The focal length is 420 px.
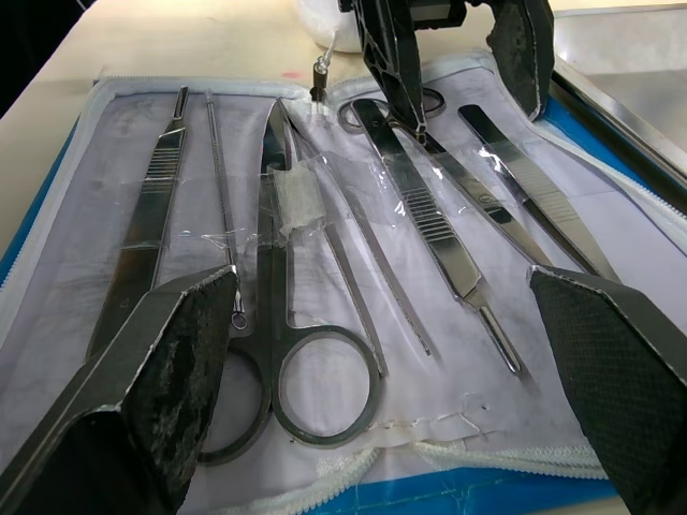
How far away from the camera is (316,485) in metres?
0.075

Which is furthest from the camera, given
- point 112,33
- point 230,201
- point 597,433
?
point 112,33

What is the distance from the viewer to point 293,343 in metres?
0.094

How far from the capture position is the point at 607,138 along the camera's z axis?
13.9 cm

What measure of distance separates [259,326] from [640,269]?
95 mm

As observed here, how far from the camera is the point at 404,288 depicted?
105 millimetres

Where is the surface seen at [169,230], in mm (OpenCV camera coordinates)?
(-49, -7, 116)

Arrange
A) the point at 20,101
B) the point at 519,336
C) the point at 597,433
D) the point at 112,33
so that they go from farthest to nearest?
1. the point at 112,33
2. the point at 20,101
3. the point at 519,336
4. the point at 597,433

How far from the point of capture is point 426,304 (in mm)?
102

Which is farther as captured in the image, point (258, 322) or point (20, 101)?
point (20, 101)

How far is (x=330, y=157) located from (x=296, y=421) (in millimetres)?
84

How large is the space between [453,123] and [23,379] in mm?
152

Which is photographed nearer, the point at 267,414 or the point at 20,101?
the point at 267,414

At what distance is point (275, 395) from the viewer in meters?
0.086

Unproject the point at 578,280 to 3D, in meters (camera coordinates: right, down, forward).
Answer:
(0.044, 0.005, 0.078)

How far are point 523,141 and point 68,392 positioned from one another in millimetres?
145

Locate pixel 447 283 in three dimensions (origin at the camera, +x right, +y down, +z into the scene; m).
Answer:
(0.025, 0.007, 0.105)

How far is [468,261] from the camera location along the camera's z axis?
10.9 centimetres

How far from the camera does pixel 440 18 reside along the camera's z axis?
155 mm

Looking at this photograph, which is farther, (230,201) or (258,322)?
(230,201)

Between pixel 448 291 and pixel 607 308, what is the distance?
3.9cm

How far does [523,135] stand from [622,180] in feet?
0.118

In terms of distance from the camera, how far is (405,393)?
0.088 metres
